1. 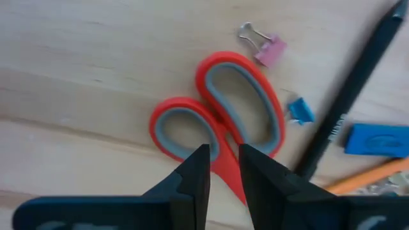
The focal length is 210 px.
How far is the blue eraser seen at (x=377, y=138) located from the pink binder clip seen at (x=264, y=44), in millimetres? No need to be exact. 98
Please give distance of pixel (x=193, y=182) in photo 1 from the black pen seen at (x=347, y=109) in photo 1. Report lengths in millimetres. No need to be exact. 111
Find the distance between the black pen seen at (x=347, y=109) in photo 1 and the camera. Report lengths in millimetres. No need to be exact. 125
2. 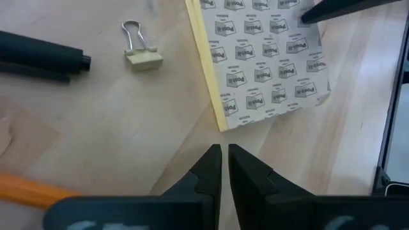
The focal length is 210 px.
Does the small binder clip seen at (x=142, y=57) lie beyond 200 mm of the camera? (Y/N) N
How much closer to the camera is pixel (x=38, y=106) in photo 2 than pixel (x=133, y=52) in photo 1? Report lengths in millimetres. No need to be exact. 35
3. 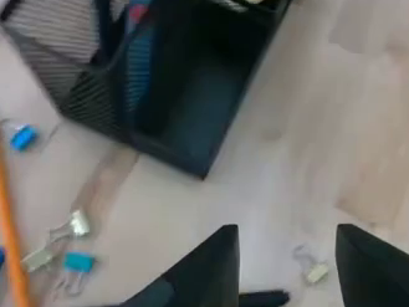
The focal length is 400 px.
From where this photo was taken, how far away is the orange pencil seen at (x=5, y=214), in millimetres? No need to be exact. 254
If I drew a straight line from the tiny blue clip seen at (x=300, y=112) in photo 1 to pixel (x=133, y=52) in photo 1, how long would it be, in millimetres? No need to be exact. 105
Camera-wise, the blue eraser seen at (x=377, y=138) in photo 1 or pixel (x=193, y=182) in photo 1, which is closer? pixel (x=193, y=182) in photo 1
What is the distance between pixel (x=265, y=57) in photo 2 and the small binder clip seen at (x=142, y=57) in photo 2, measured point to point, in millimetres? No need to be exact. 63
